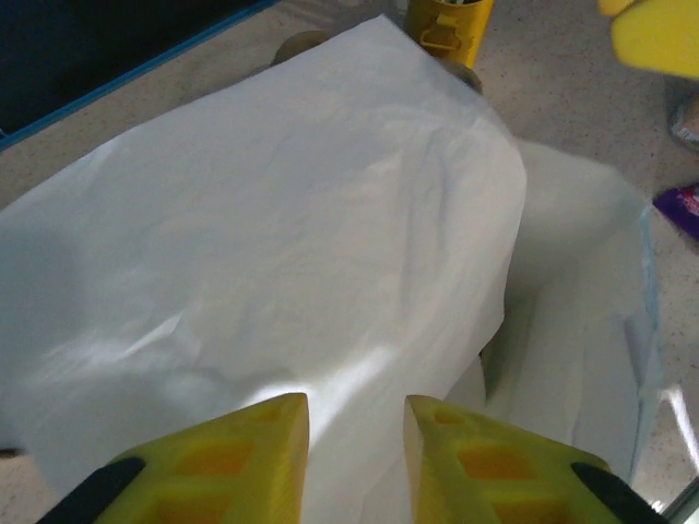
### Checking: how far is the spot at [606, 226] from my camera right now?
7 inches.

### depth of the spot at [156, 84]
21 inches.

### How far back from the lens is the spot at [637, 284]?
6 inches.

### the spot at [156, 464] or the spot at [576, 335] nearer to camera
The spot at [156, 464].

